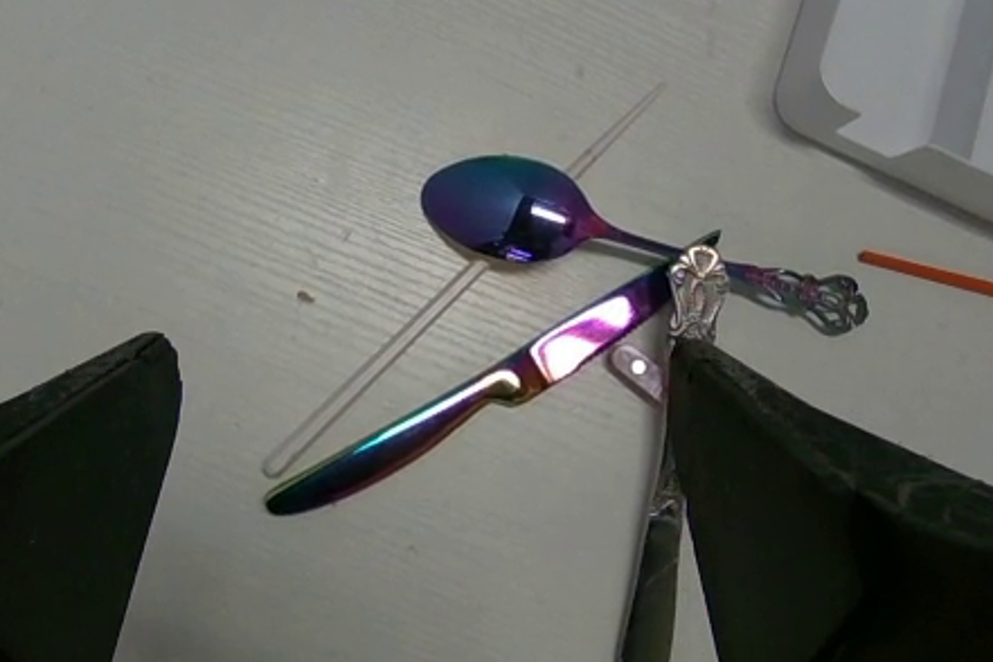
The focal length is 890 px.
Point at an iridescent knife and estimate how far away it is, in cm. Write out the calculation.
Pixel: (566, 347)
Opposite edges: (281, 515), (670, 287)
Size in the image = √((670 - 281)² + (515 - 287)²) = 451 px
True size ≈ 18.1 cm
Depth = focal length · true size / size in the image = 890 · 18.1 / 451 = 35.7 cm
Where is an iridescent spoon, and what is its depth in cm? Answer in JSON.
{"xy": [505, 208], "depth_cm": 35.4}
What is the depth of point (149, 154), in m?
0.344
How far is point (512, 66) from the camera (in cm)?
37.9
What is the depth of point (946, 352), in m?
0.396
